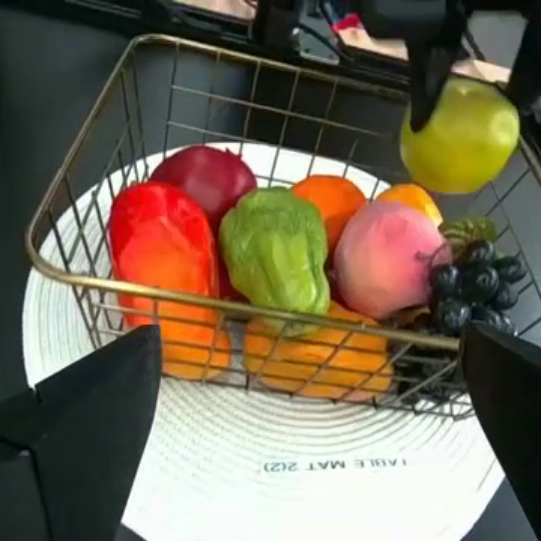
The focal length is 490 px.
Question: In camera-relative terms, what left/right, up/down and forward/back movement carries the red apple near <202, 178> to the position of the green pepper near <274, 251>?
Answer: Right: 4.8 cm, down: 5.0 cm, back: 5.7 cm.

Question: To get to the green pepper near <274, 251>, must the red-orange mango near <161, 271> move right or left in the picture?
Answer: Right.

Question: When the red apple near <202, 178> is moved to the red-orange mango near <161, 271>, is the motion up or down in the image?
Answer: Down.

